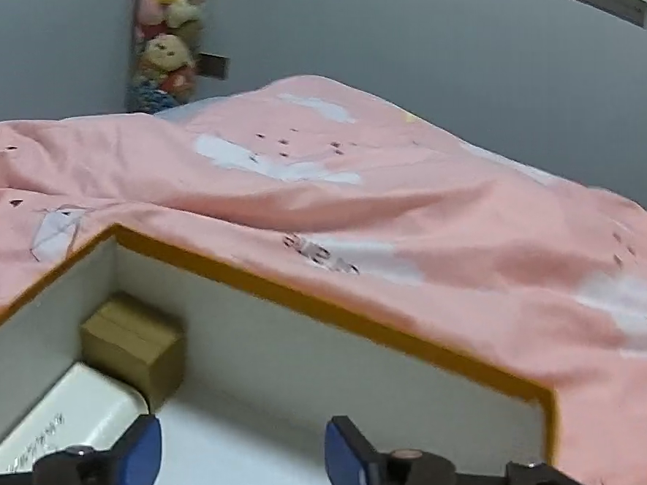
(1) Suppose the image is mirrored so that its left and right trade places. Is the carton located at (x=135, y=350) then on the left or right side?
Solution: right
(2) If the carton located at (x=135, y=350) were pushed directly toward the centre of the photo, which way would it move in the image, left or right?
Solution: right
